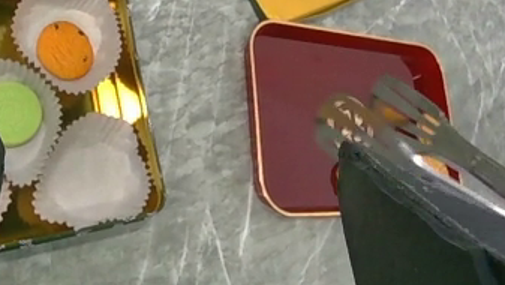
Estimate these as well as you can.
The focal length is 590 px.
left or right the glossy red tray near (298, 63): Right.
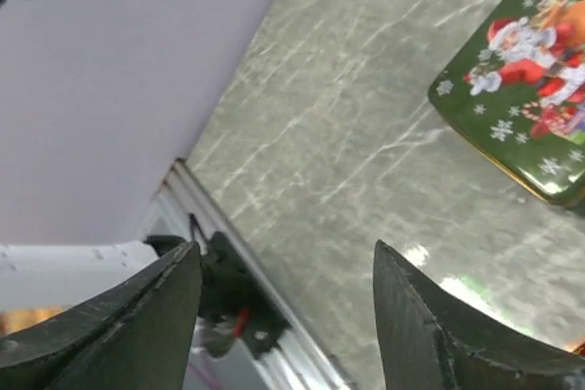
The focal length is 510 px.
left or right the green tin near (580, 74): Right.
